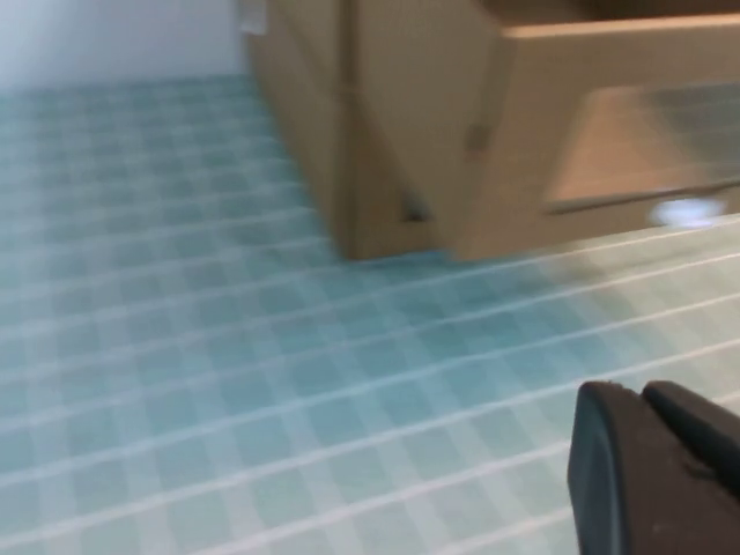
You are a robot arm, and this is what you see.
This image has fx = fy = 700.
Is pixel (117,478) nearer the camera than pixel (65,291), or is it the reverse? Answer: pixel (117,478)
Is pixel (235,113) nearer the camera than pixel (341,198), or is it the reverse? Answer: pixel (341,198)
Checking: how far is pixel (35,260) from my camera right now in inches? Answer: 21.2
